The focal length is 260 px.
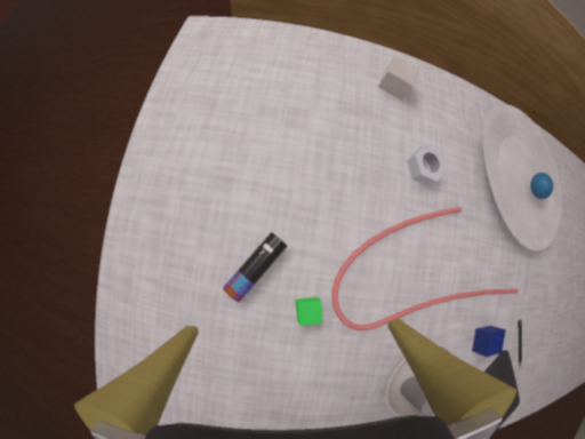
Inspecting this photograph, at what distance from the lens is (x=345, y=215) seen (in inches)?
10.30

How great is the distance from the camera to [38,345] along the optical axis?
0.893m

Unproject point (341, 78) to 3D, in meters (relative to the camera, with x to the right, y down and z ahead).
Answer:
(0.059, -0.173, 0.284)

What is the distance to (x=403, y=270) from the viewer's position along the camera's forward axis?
0.260 metres

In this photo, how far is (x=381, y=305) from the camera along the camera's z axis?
0.830 ft

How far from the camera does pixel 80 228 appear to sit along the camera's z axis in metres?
1.025

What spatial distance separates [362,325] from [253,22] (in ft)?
1.320

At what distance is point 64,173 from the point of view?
1.047 metres

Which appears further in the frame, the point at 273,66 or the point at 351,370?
the point at 273,66

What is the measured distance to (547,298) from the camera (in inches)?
10.97

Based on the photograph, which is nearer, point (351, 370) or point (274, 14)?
point (351, 370)

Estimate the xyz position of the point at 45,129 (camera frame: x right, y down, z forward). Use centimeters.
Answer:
(-157.8, -57.2, 105.9)

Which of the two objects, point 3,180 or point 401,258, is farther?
point 3,180

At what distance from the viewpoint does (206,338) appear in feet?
0.764

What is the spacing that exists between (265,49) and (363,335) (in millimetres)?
354

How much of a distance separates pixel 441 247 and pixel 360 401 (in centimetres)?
20.0

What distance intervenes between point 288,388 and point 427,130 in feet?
1.118
